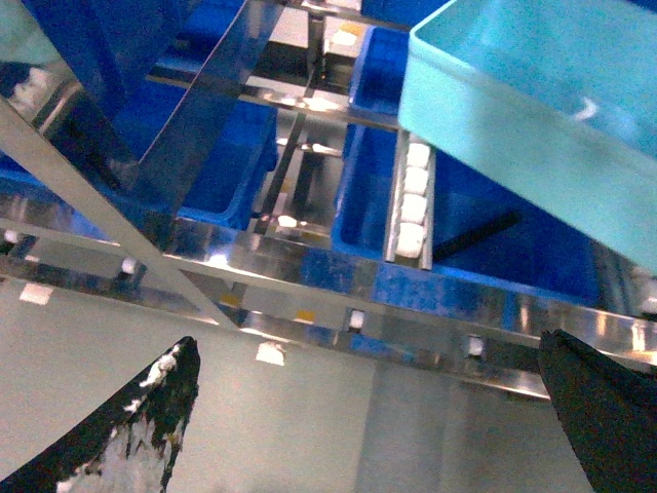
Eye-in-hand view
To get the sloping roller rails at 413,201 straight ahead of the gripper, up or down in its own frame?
Down
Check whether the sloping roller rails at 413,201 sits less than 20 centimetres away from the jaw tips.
No
